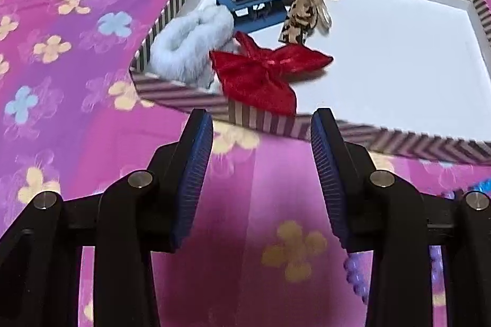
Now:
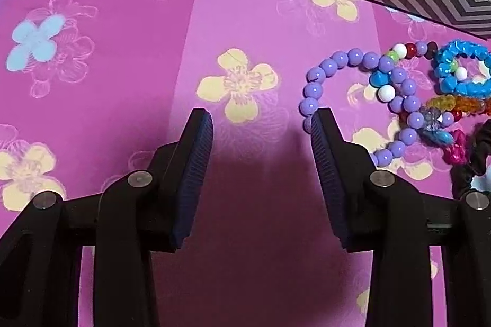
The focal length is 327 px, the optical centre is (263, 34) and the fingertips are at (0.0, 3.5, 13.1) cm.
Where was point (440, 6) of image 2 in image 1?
[467, 155]
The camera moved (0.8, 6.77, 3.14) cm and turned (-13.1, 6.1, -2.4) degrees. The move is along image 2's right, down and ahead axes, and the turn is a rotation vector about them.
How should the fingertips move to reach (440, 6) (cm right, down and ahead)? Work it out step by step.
Same point in image 1: (467, 155)
Lens distortion: too large to triangulate
Estimated depth ≈ 20.0 cm
Right of the camera ≈ 12.1 cm
Down from the camera ≈ -1.9 cm
Offset = (right, down, depth) − fingertips = (12.1, -1.9, 20.0) − (0.0, 3.5, 13.1) = (12.1, -5.4, 6.9) cm
Is that point where the fingertips would close? no
